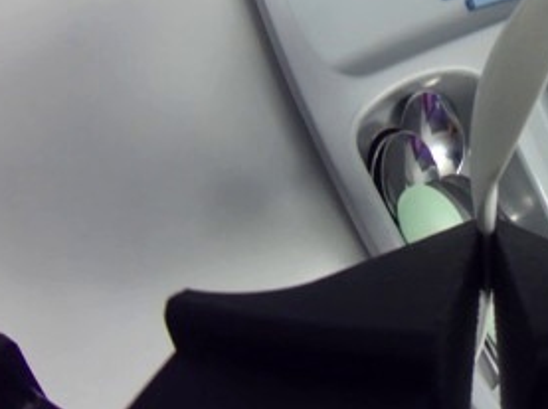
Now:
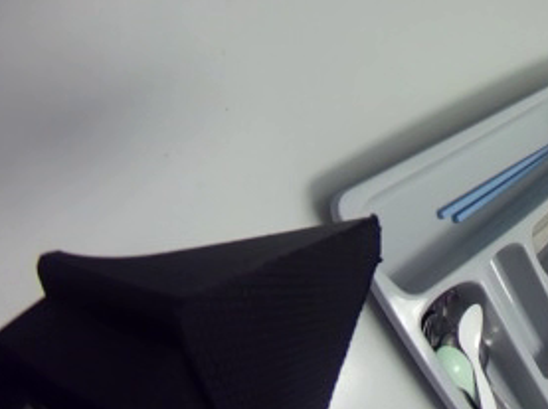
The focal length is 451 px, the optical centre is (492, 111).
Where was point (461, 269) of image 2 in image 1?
[449, 49]
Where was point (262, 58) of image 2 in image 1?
out of view
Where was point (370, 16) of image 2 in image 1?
out of view
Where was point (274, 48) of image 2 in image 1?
out of view
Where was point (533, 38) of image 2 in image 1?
out of view
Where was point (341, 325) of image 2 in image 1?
on the gripper
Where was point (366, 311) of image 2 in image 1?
[284, 118]
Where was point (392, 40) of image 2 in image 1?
out of view
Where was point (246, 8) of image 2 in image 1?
out of view
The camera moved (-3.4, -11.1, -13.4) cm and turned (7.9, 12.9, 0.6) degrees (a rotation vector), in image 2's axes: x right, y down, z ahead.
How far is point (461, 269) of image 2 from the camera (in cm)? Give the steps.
Same point in image 1: (449, 49)
Lens distortion: too large to triangulate
Estimated depth ≈ 29.9 cm
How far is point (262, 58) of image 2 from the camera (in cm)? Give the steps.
Same point in image 1: out of view, so can't triangulate
Estimated depth ≈ 28.3 cm
